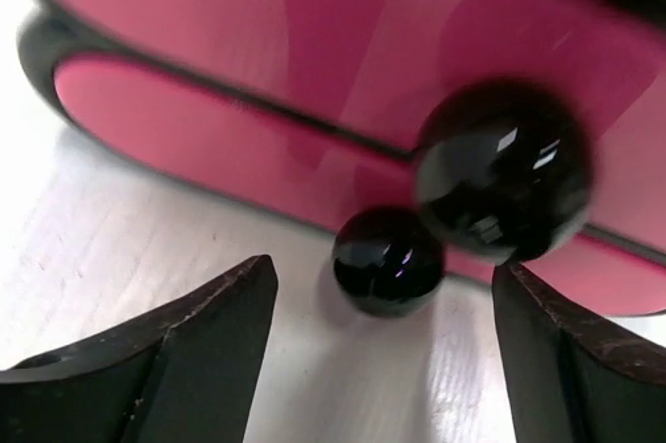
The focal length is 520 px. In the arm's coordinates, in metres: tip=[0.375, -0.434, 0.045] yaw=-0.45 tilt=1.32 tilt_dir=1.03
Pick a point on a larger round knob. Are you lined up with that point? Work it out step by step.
Larger round knob: at (506, 170)
Where the gripper would land, going straight down: (381, 270)
Error right in the image ≈ -0.001 m
Error up in the image ≈ -0.004 m
Image right, in the arm's axes = (cos(yaw), sin(yaw)) = (cos(-0.45), sin(-0.45)) = (0.900, -0.435)
Image up, in the arm's axes = (-sin(yaw), cos(yaw)) = (0.435, 0.900)
Move = error right × image right + error up × image up = -0.001 × (0.900, -0.435) + (-0.004) × (0.435, 0.900) = (-0.003, -0.003) m
Target = tip + move = (0.375, -0.434) + (-0.003, -0.003) = (0.372, -0.437) m
Distance to move = √((-0.003)² + (-0.003)²) = 0.004 m
Lined up (within 0.02 m)? 0.004 < 0.02, so yes
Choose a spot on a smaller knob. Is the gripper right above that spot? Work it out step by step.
Smaller knob: at (388, 263)
Where the gripper would land, going straight down: (381, 270)
Error right in the image ≈ -0.005 m
Error up in the image ≈ -0.004 m
Image right, in the arm's axes = (cos(yaw), sin(yaw)) = (cos(-0.45), sin(-0.45)) = (0.900, -0.435)
Image up, in the arm's axes = (-sin(yaw), cos(yaw)) = (0.435, 0.900)
Move = error right × image right + error up × image up = -0.005 × (0.900, -0.435) + (-0.004) × (0.435, 0.900) = (-0.006, -0.001) m
Target = tip + move = (0.375, -0.434) + (-0.006, -0.001) = (0.369, -0.435) m
Distance to move = √((-0.006)² + (-0.001)²) = 0.006 m
Lined up (within 0.02 m)? 0.006 < 0.02, so yes
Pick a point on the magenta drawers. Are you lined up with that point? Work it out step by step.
Magenta drawers: at (251, 21)
Where the gripper would land, going straight down: (381, 270)
Error right in the image ≈ -0.044 m
Error up in the image ≈ 0.020 m
Image right, in the arm's axes = (cos(yaw), sin(yaw)) = (cos(-0.45), sin(-0.45)) = (0.900, -0.435)
Image up, in the arm's axes = (-sin(yaw), cos(yaw)) = (0.435, 0.900)
Move = error right × image right + error up × image up = -0.044 × (0.900, -0.435) + 0.020 × (0.435, 0.900) = (-0.031, 0.037) m
Target = tip + move = (0.375, -0.434) + (-0.031, 0.037) = (0.344, -0.397) m
Distance to move = √((-0.031)² + 0.037²) = 0.048 m
Lined up (within 0.02 m)? 0.048 ≥ 0.02, so no
